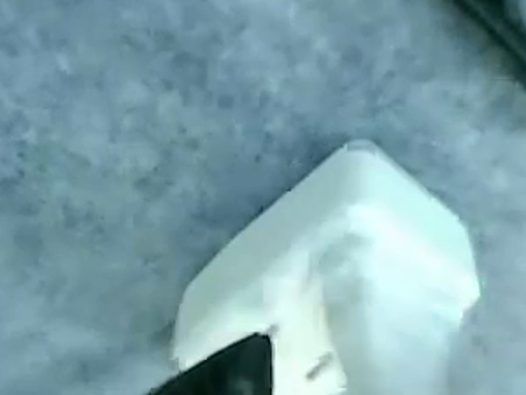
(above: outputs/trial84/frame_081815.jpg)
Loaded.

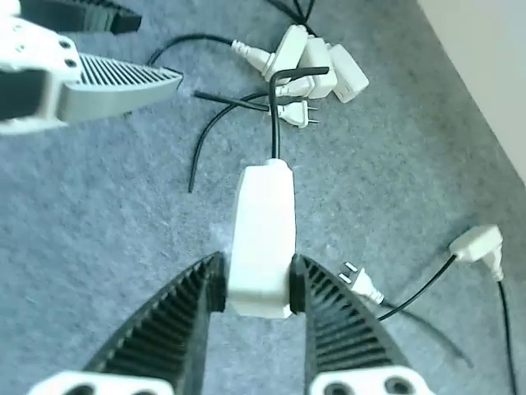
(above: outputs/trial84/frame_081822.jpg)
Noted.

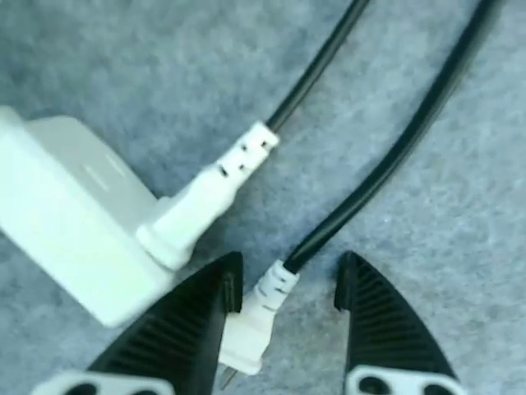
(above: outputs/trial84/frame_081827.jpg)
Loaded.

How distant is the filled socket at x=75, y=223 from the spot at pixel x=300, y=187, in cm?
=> Approximately 5.2 centimetres.
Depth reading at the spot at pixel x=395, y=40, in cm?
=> Close to 7.9 centimetres.
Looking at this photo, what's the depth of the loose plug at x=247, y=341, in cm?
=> Roughly 11.3 centimetres.
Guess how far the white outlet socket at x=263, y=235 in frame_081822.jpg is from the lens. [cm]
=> It's 13.8 centimetres away.
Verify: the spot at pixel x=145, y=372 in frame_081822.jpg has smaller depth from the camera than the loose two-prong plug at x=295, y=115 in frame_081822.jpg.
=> Yes
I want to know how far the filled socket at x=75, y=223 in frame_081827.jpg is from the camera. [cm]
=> 7.8 centimetres or so.
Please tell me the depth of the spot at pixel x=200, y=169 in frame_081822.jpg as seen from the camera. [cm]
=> 30.9 centimetres or so.
